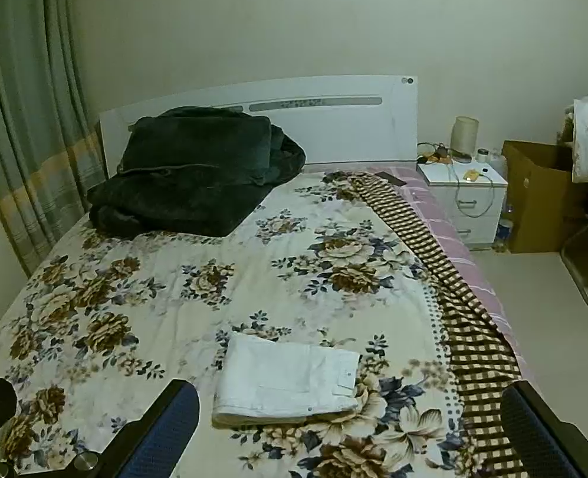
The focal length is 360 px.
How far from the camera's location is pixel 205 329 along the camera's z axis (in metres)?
0.943

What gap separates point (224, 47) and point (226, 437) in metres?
1.772

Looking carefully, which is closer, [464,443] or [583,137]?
[464,443]

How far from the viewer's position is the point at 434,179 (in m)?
1.730

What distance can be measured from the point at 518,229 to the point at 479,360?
1398 millimetres

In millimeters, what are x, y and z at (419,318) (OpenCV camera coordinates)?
(323, 204, 882)

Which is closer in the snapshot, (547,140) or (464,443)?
(464,443)

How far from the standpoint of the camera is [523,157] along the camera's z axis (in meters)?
1.719

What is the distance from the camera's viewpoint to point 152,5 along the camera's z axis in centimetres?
156.4

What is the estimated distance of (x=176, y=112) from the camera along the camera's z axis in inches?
67.48

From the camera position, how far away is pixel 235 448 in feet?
2.127

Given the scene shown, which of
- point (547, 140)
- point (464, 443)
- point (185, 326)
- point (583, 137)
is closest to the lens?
point (464, 443)

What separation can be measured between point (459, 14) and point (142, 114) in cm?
180.6

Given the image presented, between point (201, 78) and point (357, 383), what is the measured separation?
1718mm

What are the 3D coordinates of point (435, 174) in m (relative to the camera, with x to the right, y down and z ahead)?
(0.723, -0.349, 1.767)

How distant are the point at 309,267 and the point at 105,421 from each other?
2.463 feet

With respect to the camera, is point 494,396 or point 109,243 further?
point 109,243

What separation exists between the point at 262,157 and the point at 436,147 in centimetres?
101.9

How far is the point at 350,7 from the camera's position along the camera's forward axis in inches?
62.11

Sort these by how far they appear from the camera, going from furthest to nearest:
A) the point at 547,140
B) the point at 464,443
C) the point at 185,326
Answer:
the point at 547,140 → the point at 185,326 → the point at 464,443

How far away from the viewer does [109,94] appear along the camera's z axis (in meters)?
1.817

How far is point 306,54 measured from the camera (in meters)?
1.723

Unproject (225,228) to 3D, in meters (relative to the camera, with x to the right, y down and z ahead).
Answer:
(-0.257, -0.043, 1.348)
